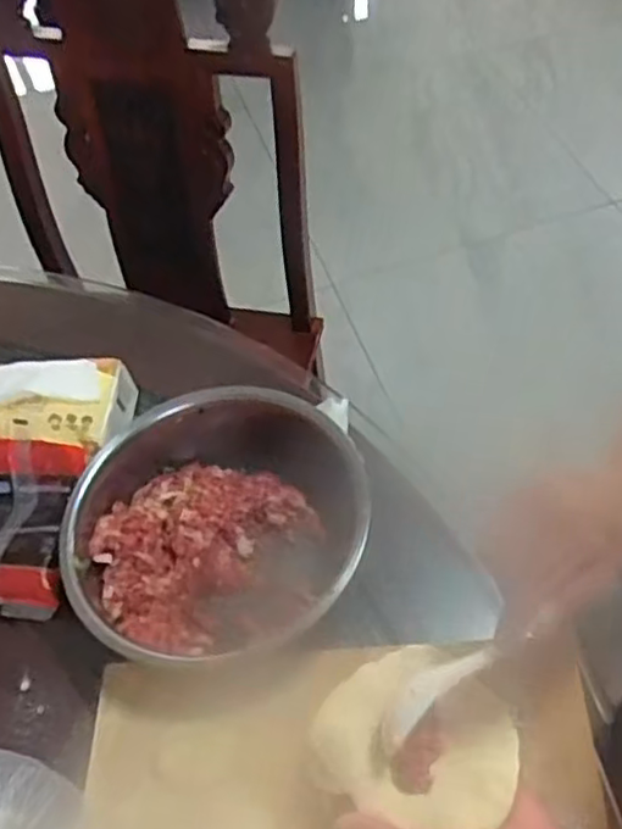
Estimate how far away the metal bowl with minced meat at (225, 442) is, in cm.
57.9
